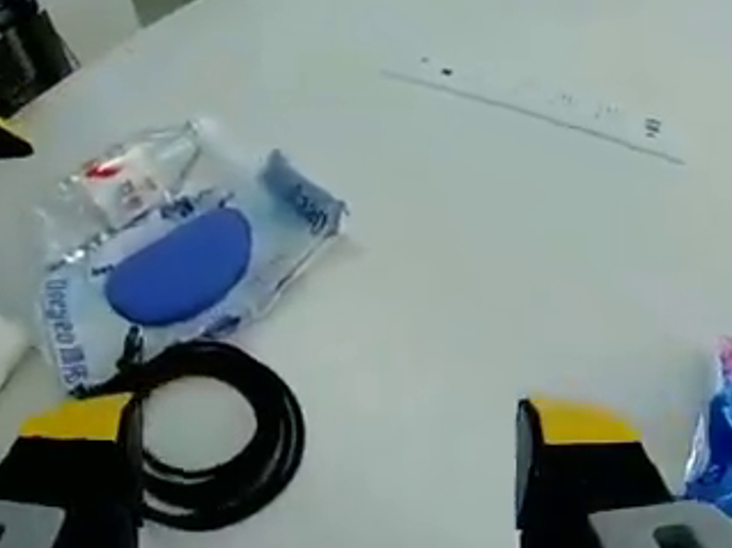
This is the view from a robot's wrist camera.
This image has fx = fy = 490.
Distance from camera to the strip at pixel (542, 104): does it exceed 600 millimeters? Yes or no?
no
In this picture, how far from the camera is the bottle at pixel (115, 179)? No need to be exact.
307 millimeters
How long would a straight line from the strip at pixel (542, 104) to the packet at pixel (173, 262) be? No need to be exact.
319 millimeters
